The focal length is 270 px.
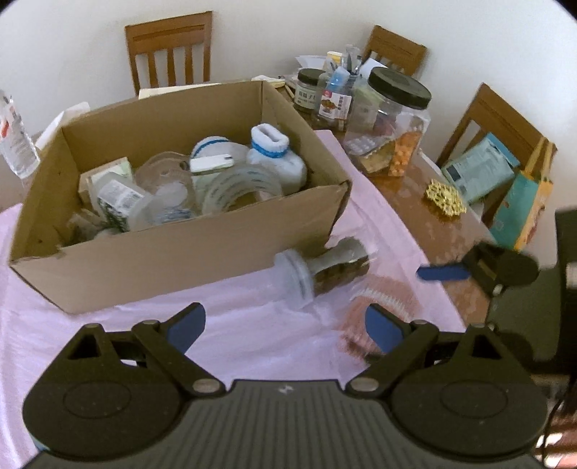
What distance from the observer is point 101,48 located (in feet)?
2.355

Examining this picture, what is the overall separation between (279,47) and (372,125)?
3.549ft

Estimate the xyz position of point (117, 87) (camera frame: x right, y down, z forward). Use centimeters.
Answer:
(-77.2, -72.0, 90.4)

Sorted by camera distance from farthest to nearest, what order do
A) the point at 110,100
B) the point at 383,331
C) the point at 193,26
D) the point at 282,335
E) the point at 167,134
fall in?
the point at 110,100 → the point at 193,26 → the point at 167,134 → the point at 282,335 → the point at 383,331

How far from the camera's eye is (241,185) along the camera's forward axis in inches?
10.95

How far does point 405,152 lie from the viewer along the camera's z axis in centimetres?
35.6

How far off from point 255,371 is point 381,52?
1.441 m

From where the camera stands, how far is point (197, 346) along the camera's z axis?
21.5 centimetres

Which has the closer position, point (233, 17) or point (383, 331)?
point (383, 331)

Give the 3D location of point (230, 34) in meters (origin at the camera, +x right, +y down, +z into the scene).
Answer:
(-0.243, -0.944, 0.930)

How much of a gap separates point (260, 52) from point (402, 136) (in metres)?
1.087

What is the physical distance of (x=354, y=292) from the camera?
0.239 m

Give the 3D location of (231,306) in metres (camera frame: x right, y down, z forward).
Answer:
(-0.049, 0.059, 0.241)

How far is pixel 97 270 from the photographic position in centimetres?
16.6

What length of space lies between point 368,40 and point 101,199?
1474mm

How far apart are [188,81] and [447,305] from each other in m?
1.267

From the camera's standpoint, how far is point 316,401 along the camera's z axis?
5.2 centimetres

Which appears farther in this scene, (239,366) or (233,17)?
(233,17)

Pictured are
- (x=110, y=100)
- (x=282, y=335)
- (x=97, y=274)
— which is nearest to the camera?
(x=97, y=274)

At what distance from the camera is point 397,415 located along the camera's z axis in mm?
44

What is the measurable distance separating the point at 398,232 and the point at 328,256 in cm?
13.2

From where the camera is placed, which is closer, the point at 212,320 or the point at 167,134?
the point at 212,320

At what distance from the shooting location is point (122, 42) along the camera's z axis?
0.750m
